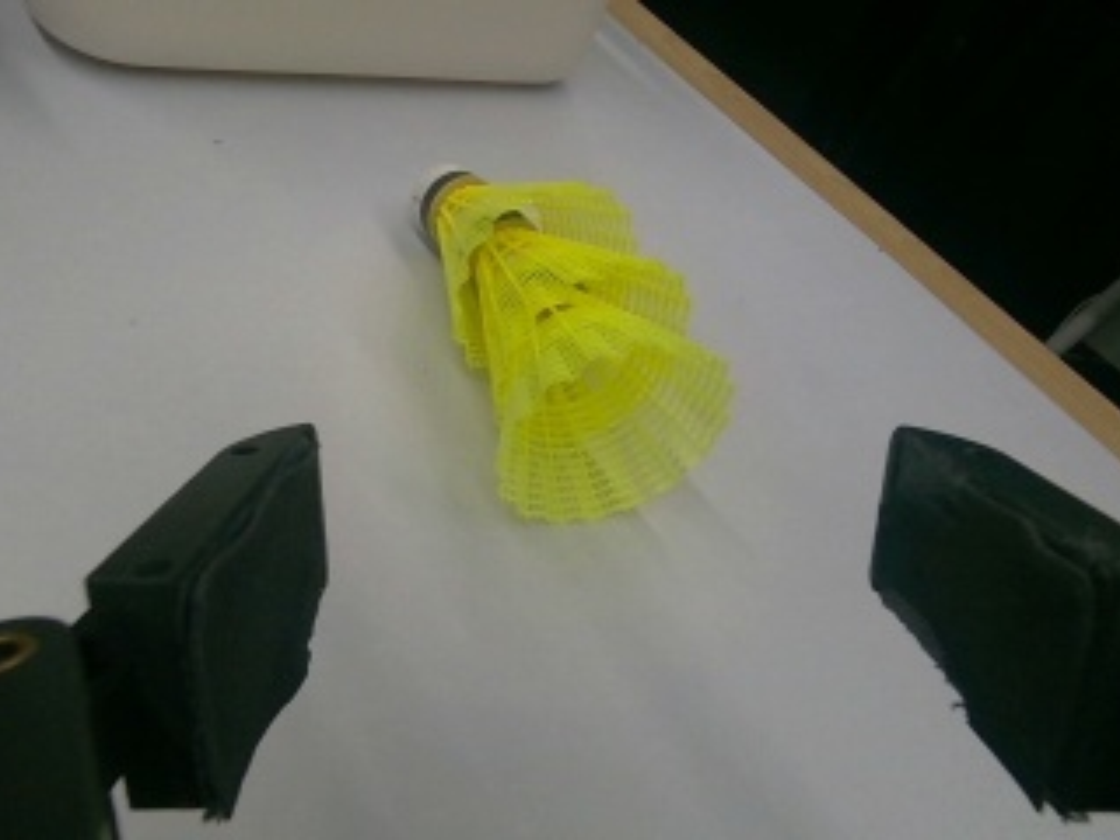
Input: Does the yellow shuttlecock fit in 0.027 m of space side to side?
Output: nope
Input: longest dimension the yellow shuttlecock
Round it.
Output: roughly 0.10 m
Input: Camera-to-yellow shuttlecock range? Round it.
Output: roughly 0.20 m
